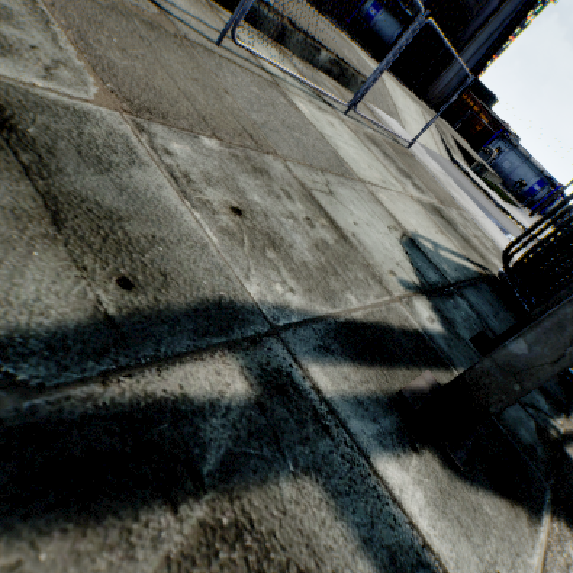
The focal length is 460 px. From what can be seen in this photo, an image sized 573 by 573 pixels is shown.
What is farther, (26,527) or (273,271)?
(273,271)

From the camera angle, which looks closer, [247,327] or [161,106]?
[247,327]

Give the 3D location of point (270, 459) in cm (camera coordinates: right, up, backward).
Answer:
(-7, -74, -195)

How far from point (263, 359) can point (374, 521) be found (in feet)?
3.06

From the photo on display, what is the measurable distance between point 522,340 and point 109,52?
12.2ft

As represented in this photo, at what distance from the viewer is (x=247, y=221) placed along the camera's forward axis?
3353 mm

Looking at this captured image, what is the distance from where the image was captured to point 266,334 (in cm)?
255

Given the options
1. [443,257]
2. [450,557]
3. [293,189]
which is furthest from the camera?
[443,257]

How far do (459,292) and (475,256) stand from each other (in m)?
2.81

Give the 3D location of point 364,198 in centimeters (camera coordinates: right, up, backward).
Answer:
(101, 112, -598)

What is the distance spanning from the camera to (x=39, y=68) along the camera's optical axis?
9.62 ft

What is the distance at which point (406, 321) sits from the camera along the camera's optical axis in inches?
159

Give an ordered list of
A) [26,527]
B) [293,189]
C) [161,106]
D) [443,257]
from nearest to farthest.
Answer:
[26,527] → [161,106] → [293,189] → [443,257]

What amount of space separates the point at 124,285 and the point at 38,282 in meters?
0.37

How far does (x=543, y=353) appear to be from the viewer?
2678 millimetres

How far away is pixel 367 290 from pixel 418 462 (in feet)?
5.30

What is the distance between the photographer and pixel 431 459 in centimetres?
277

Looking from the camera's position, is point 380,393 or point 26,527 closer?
point 26,527

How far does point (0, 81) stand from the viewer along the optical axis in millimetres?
2575

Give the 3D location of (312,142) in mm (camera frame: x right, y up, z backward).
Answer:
(346, 1860, -6144)

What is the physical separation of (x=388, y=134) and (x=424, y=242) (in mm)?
6258

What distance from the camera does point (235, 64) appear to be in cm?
628

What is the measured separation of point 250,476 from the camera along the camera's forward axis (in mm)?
1820
